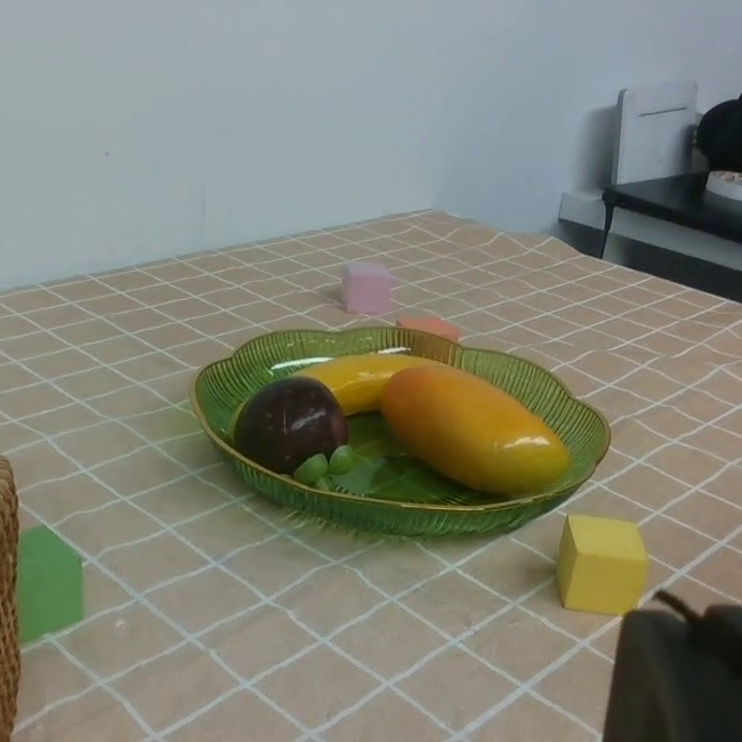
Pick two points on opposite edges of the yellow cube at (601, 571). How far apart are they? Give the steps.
Actual span ≈ 5.0 cm
Opposite edges: (596, 613), (609, 518)
Apparent span = √((609 - 596)² + (613 - 518)²) = 96 px
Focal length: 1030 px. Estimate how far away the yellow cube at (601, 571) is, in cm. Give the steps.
Distance from the camera = focal length × actual span / apparent span = 1030 × 5.0 / 96 = 53.6 cm
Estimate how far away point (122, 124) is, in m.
0.899
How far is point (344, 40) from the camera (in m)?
1.043
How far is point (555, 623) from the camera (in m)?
0.513
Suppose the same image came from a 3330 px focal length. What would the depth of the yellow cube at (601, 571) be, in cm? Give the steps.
Distance from the camera = focal length × actual span / apparent span = 3330 × 5.0 / 96 = 173.4 cm
